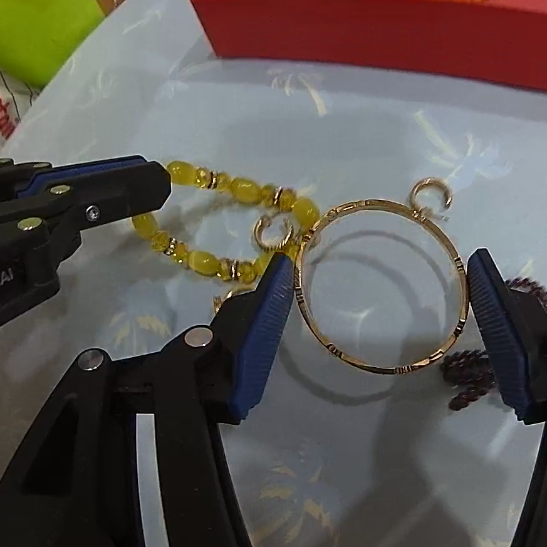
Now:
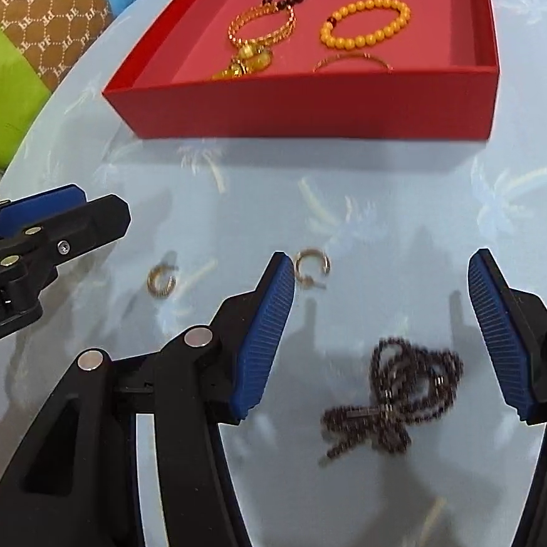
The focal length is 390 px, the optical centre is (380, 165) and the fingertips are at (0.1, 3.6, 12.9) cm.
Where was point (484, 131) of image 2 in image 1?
out of view
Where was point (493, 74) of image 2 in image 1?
out of view
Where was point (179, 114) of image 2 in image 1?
[280, 31]
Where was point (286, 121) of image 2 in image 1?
[404, 51]
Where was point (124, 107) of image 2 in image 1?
[210, 18]
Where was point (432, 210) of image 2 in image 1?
out of view
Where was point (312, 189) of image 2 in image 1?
[429, 121]
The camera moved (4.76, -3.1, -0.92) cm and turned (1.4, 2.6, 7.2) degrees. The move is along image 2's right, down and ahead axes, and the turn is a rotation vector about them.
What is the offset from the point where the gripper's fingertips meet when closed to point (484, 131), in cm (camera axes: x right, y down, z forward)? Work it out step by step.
Match in image 1: out of view, so can't triangulate
Depth by eye ≈ 19.5 cm
Right of the camera = (x − centre x) × depth / focal length = (484 − 380) × 19.5 / 390 = 5.2 cm
Down from the camera = (y − centre y) × depth / focal length = (131 − 165) × 19.5 / 390 = -1.7 cm
From the fingertips = (right, down, depth) − fingertips = (5.2, -1.7, 19.5) − (0.1, 3.6, 12.9) = (5.1, -5.3, 6.6) cm
Would closing now pinch that exact spot? no
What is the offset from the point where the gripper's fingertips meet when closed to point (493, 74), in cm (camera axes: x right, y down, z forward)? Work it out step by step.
Match in image 1: out of view, so can't triangulate
Depth by eye ≈ 16.1 cm
Right of the camera ≈ 4.9 cm
Down from the camera ≈ -4.0 cm
From the fingertips = (right, down, depth) − fingertips = (4.9, -4.0, 16.1) − (0.1, 3.6, 12.9) = (4.8, -7.6, 3.2) cm
Would closing now pinch that exact spot? no
